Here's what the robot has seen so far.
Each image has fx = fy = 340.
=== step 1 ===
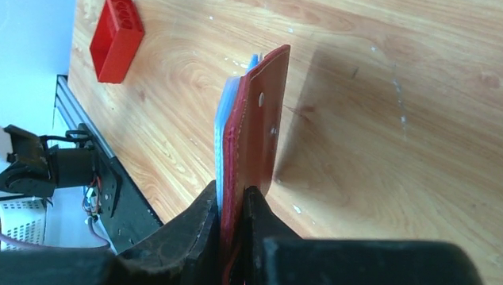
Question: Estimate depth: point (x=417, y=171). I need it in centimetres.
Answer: Around 18.4 centimeters.

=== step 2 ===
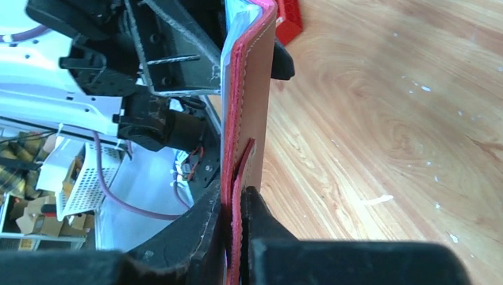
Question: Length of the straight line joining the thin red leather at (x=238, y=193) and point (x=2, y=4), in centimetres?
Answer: Around 74.2 centimeters.

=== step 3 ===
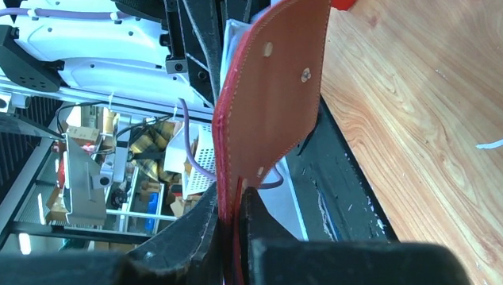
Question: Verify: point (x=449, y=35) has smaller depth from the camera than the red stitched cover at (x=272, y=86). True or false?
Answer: False.

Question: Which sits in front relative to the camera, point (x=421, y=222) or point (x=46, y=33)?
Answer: Point (x=421, y=222).

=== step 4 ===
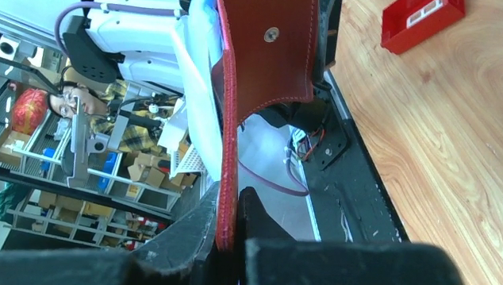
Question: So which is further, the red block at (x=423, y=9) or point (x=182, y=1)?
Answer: The red block at (x=423, y=9).

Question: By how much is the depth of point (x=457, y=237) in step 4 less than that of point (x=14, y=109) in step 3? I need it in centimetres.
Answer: 48.6 centimeters.

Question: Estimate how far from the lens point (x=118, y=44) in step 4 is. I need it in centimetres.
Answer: Around 42.9 centimeters.

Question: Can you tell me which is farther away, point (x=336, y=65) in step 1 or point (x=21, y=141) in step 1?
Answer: Point (x=21, y=141) in step 1.

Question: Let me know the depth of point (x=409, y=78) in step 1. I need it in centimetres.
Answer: Around 18.6 centimeters.

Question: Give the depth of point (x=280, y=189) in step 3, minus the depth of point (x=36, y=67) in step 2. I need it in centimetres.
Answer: 19.5 centimeters.

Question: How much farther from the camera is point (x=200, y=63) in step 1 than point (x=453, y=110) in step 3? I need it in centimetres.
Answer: 8.8 centimeters.

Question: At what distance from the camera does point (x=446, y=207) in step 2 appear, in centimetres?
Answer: Around 25.9 centimeters.

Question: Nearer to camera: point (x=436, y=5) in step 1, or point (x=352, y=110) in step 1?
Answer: Point (x=436, y=5) in step 1.

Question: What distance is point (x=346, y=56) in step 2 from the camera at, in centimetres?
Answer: Around 37.7 centimeters.

